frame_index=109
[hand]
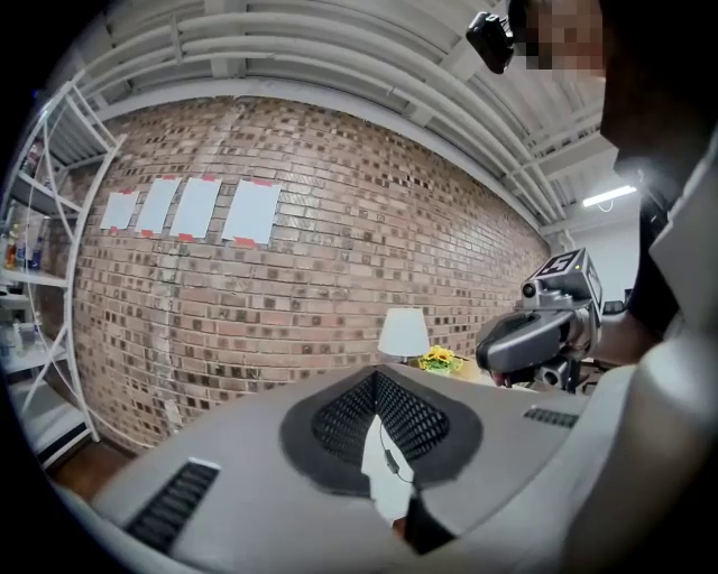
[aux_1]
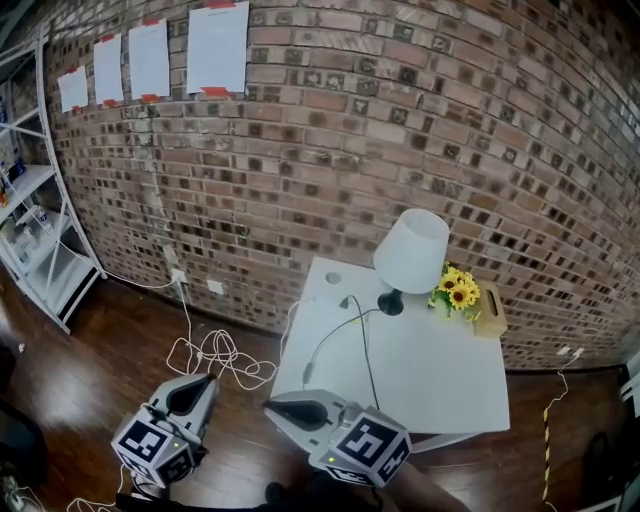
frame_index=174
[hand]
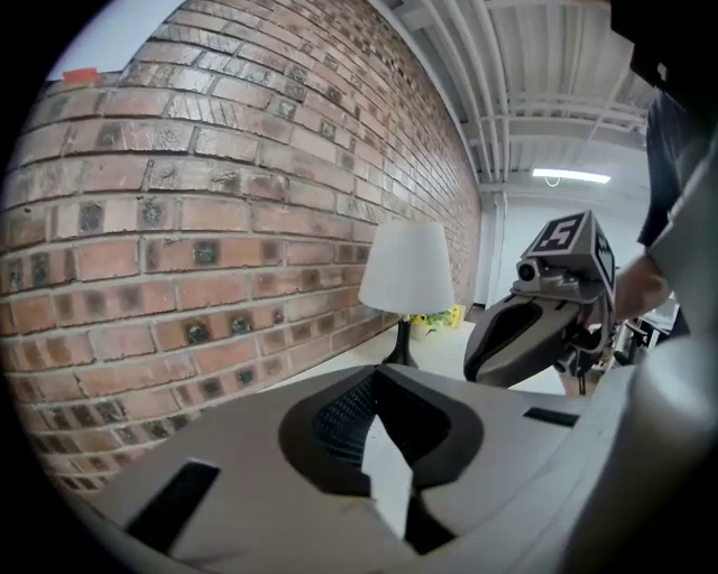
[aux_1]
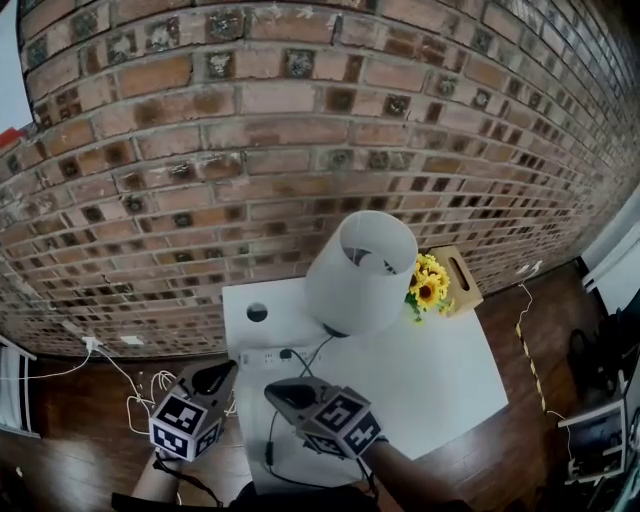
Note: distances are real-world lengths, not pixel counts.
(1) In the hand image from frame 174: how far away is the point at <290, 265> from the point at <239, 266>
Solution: ~0.096 m
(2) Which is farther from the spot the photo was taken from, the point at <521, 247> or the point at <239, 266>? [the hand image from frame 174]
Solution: The point at <521, 247> is farther.
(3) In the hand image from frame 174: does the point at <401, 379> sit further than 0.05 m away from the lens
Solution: yes
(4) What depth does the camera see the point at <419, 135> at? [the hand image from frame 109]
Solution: It's 1.078 m away.
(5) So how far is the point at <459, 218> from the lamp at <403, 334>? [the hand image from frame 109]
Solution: 1.004 m
